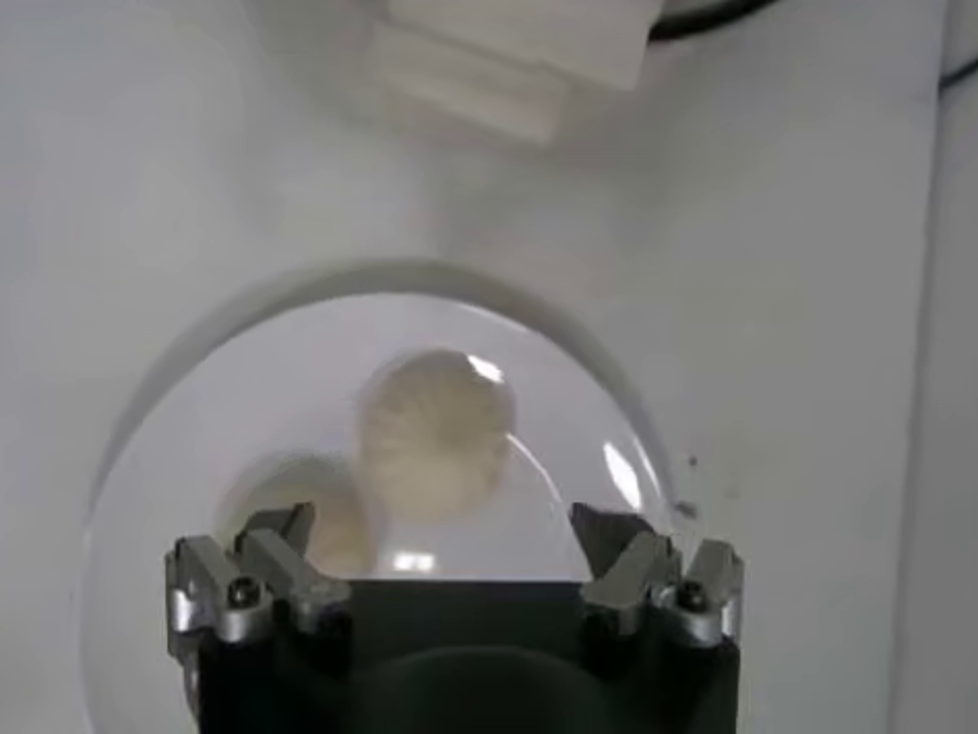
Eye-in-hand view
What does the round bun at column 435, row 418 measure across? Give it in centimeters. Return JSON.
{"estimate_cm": 8.0}
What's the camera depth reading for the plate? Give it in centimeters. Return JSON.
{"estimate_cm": 35.0}
